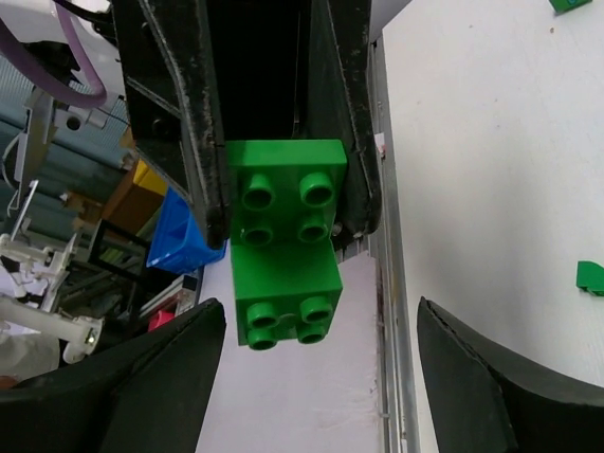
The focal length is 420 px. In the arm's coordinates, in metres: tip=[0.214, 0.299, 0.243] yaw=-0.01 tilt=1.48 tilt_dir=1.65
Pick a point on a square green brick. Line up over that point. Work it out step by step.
Square green brick: pixel (288, 285)
Where the gripper would land: (567, 405)
Offset right in the image ≈ 0.018 m, after correcting for the viewing angle (in raw pixels, the point is left of the landing spot)
Offset up in the image ≈ -0.009 m, after correcting for the viewing angle (in raw pixels, the point is above the landing spot)
Image right, in the arm's axes = (cos(yaw), sin(yaw)) = (cos(-0.01), sin(-0.01)) = (1.000, -0.010)
Image up, in the arm's axes = (-sin(yaw), cos(yaw)) = (0.010, 1.000)
Move = offset right × image right + offset up × image up = 0.018 × (1.000, -0.010) + (-0.009) × (0.010, 1.000) = (0.018, -0.009) m
Target = tip + move = (0.214, 0.299) + (0.018, -0.009) = (0.232, 0.290) m
Length of the move = √(0.018² + (-0.009)²) = 0.02012 m
Lined up already (within 0.02 m)? 0.02012 ≥ 0.02, so no
